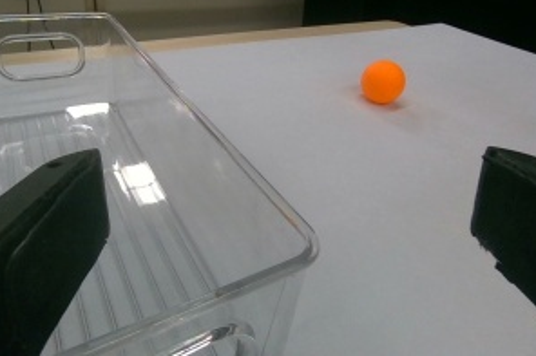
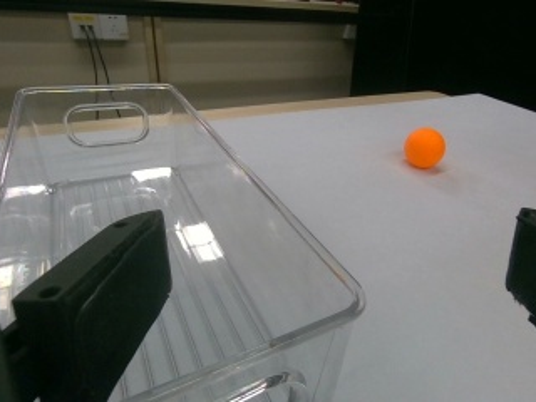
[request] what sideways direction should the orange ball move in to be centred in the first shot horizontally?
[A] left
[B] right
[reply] A
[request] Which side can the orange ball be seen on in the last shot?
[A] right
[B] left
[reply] A
